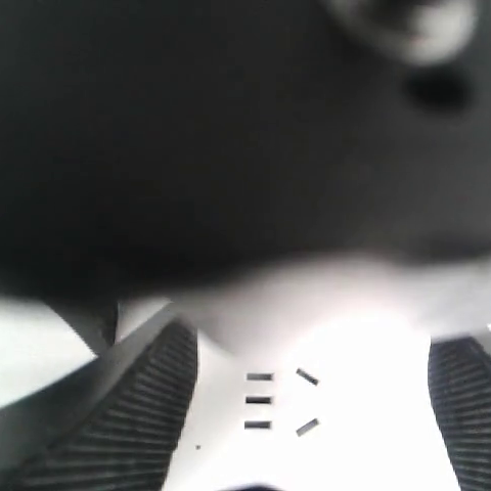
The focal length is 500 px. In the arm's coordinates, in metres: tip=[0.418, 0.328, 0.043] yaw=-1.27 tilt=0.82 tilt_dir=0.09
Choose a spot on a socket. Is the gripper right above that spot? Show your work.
Socket: pixel (277, 401)
Going straight down, the gripper lands at: (285, 386)
Error right in the image: about -0.002 m
Error up in the image: about -0.004 m
Image right, in the arm's axes = (cos(yaw), sin(yaw)) = (cos(-1.27), sin(-1.27)) = (0.296, -0.955)
Image up, in the arm's axes = (-sin(yaw), cos(yaw)) = (0.955, 0.296)
Move = error right * image right + error up * image up = -0.002 * (0.296, -0.955) + (-0.004) * (0.955, 0.296) = (-0.004, 0.001) m
Goal = tip + move = (0.418, 0.328) + (-0.004, 0.001) = (0.414, 0.329) m
Length of the move = sqrt((-0.004)^2 + 0.001^2) = 0.004 m
Lined up (within 0.02 m)? 0.004 < 0.02, so yes
